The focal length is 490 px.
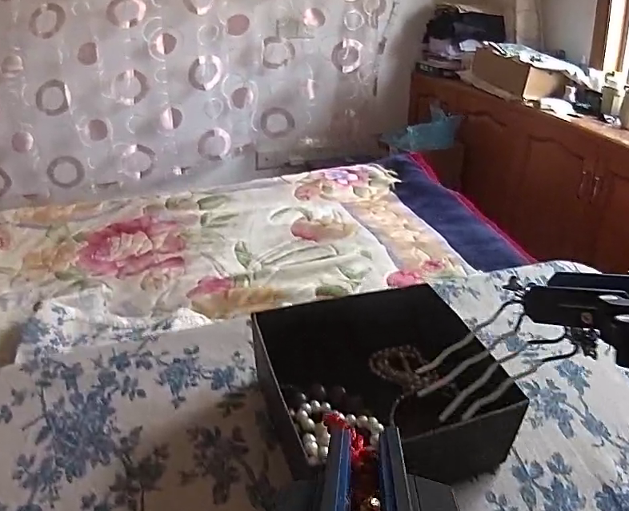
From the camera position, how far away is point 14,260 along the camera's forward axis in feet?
3.46

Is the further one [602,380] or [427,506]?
[602,380]

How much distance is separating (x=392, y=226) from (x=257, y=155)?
1.14 metres

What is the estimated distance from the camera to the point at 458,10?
1968mm

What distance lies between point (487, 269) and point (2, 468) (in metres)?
0.99

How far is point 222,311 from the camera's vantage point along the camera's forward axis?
881 millimetres

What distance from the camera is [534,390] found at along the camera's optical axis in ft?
1.07

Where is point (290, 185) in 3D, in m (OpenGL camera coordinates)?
(-0.070, 0.204, -1.423)

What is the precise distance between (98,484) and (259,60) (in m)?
1.99

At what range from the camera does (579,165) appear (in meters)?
1.44

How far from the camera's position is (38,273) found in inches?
40.59

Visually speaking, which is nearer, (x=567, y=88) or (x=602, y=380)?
(x=602, y=380)

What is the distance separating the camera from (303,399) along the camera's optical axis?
0.30 m

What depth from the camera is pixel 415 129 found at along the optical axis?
1.87 metres

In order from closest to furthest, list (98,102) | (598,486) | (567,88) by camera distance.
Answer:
(598,486)
(567,88)
(98,102)

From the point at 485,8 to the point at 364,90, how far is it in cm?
72.7

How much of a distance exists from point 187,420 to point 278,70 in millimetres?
1950

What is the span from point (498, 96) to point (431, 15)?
27.12 inches

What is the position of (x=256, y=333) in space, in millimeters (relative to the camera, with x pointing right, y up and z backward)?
(-36, -47, -297)

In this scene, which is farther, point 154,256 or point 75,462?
point 154,256

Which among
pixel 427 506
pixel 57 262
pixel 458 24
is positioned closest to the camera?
pixel 427 506

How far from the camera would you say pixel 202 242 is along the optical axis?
114.8 centimetres

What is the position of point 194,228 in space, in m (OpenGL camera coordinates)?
(-0.300, 0.071, -1.204)
